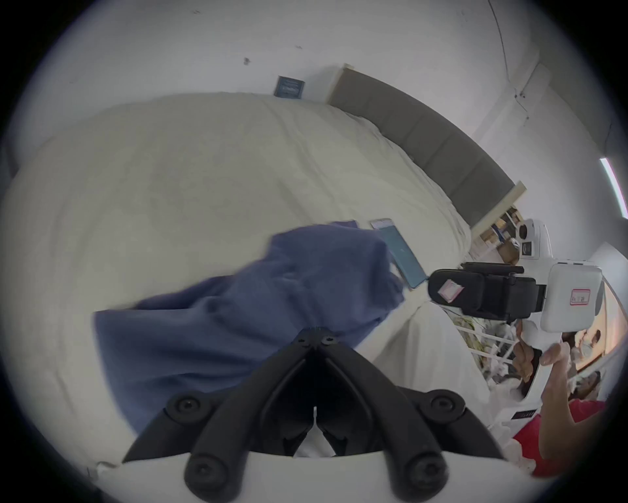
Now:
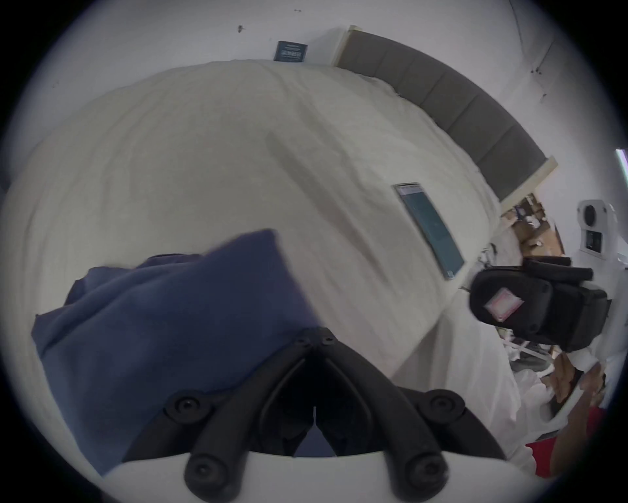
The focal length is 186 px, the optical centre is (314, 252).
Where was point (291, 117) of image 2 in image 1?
[293, 164]
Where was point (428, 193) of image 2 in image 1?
[397, 226]
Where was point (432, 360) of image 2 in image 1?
[404, 356]
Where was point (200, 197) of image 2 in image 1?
[232, 227]
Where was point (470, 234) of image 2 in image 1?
[436, 257]
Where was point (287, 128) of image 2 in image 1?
[289, 175]
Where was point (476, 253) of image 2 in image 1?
hidden
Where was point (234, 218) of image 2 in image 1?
[257, 244]
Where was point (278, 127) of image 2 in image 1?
[283, 174]
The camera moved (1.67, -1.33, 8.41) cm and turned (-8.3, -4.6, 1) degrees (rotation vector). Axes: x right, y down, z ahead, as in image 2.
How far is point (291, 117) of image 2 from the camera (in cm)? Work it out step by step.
In image 1: (293, 164)
Lens distortion: too large to triangulate
Estimated depth ≈ 26.0 cm
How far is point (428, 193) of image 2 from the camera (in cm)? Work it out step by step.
In image 1: (397, 226)
Lens distortion: too large to triangulate
Estimated depth ≈ 29.1 cm
